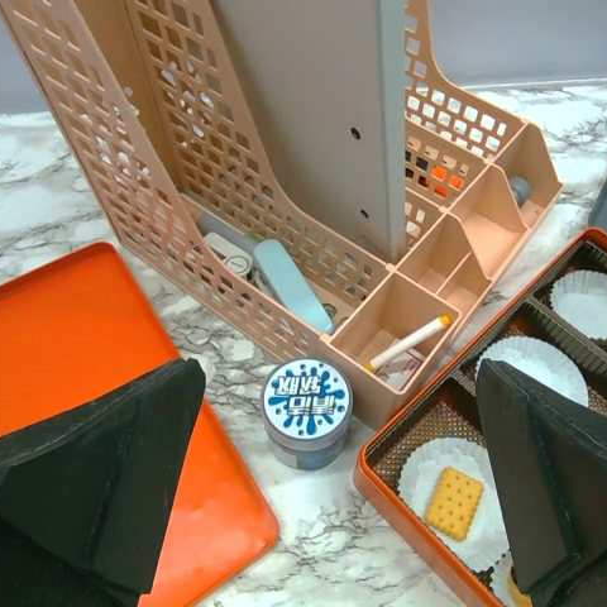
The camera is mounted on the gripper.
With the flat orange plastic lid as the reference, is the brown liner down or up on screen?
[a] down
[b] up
a
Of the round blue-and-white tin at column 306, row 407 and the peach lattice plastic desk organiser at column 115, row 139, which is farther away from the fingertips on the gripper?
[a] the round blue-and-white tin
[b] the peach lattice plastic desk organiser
b
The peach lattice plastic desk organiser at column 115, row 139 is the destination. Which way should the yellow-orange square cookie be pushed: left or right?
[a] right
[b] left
b
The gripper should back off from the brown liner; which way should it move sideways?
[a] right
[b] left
b
